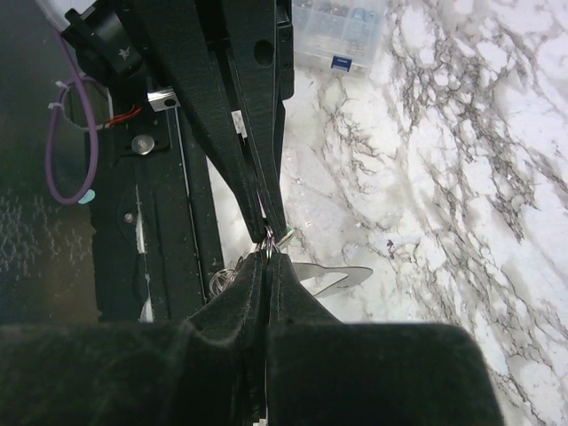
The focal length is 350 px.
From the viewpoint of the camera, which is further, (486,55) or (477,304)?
(486,55)

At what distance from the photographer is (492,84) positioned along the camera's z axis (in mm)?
513

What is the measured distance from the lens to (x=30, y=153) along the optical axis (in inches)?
18.18

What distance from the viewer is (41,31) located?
1.698ft

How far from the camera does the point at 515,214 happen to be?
0.457 m

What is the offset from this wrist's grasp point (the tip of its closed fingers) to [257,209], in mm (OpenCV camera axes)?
(-7, -22, 5)

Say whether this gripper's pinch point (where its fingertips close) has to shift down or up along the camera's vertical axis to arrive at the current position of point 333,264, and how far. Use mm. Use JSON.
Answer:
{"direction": "down", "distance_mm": 41}

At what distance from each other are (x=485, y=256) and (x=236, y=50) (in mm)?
429

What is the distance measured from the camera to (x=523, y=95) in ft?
1.672

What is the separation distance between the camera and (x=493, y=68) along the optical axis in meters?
0.522

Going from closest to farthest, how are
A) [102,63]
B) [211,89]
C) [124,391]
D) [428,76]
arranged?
[124,391] → [211,89] → [102,63] → [428,76]

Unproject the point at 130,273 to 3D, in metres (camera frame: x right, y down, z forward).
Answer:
(-0.191, 0.071, 0.421)

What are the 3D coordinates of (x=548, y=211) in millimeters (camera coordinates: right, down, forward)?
(349, -5, 459)

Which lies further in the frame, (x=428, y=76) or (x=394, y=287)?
(x=428, y=76)

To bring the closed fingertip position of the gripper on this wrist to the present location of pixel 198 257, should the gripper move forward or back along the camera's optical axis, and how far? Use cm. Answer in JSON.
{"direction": "forward", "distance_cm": 28.4}

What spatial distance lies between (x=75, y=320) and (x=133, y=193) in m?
0.166

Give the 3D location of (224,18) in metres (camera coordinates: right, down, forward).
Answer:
(-0.022, -0.071, 0.124)

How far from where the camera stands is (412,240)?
0.443 m

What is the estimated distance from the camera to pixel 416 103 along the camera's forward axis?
500mm

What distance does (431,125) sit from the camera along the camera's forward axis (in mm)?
491

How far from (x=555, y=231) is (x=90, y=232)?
599mm

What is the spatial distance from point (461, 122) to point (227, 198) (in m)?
0.348

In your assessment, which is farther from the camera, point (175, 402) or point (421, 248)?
point (421, 248)

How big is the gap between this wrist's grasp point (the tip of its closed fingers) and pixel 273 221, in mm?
18

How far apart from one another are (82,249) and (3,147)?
189 mm

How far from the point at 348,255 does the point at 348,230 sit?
3.2 centimetres

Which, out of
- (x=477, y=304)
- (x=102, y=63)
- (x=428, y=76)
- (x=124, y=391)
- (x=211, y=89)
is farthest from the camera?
(x=428, y=76)
